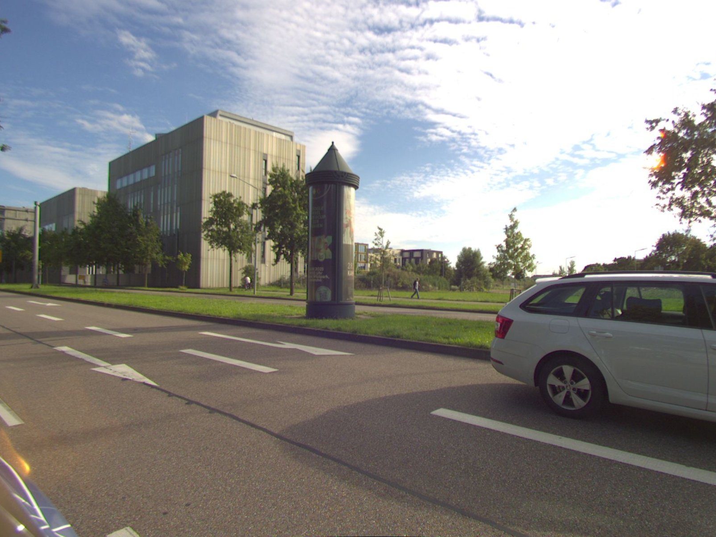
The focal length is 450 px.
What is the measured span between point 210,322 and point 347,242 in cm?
500

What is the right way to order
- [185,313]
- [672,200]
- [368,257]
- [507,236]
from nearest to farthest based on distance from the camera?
1. [185,313]
2. [672,200]
3. [507,236]
4. [368,257]

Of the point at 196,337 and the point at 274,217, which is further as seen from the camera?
the point at 274,217

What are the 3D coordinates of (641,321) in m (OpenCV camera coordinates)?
(2.66, 0.48, 4.08)

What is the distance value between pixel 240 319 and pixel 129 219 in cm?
6041

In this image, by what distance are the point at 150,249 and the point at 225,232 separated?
711 inches

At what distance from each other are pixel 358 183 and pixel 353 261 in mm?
2382

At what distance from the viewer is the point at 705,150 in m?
16.9

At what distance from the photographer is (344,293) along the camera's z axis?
1342 centimetres

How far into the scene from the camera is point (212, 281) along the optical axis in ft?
208

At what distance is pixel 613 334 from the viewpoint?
4.15 meters

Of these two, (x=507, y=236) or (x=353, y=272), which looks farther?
(x=507, y=236)

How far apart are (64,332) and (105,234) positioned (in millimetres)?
56168

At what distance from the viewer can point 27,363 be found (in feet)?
26.0

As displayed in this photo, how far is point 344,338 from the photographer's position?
396 inches

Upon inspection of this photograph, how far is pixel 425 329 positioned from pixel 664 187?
1657cm

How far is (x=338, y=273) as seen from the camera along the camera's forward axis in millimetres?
13311

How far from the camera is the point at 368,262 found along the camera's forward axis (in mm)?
29482

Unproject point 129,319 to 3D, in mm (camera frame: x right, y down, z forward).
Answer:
(-7938, 1712, 15958)

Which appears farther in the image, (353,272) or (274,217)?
(274,217)

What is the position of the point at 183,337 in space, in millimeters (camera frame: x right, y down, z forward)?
(-4171, 1612, 10939)

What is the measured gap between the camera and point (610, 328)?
4187 mm

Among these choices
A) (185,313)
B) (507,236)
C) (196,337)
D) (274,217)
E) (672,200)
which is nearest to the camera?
(196,337)
